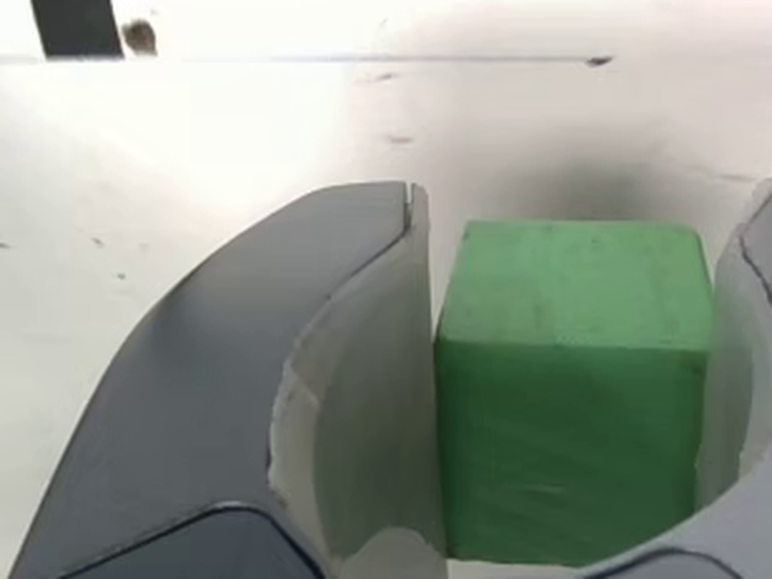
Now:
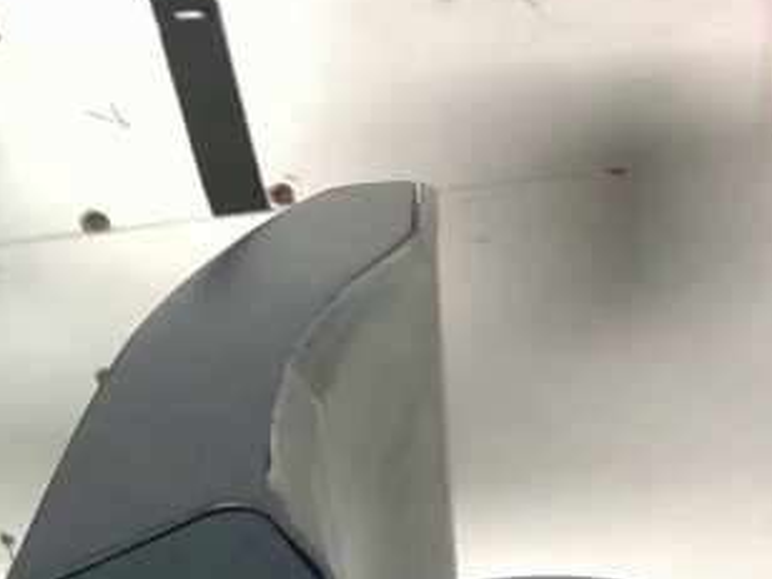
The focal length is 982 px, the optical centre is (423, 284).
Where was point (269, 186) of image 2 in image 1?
[124, 24]
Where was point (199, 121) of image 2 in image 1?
out of view
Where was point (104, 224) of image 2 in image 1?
out of view
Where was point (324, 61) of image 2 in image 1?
out of view
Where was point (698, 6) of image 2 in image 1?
out of view
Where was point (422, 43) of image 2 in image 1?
out of view
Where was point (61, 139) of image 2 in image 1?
out of view
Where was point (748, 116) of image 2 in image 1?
out of view
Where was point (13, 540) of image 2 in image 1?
out of view
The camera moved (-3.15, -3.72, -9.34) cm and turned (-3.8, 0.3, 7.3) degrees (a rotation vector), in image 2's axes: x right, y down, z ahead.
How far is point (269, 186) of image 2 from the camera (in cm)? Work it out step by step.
Match in image 1: (124, 24)
Lens distortion: small
Corrected for the turn = (124, 24) rotated by (3.8, -0.3, -7.3) degrees = (77, -6)
Shift in x = 77 - 269 = -192 px
Pixels from centre = 77 - 423 = -346 px
Depth = (focal length × move right - pixels from centre × move ahead) / shift = (982 × (-3.15) - (-346) × (-9.34)) / (-192) = (-3093.3 - 3231.64) / (-192) = -6324.94 / (-192) = 32.9 cm
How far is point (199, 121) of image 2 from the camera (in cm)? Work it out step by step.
Match in image 1: out of view, so can't triangulate
Depth by eye ≈ 31.3 cm
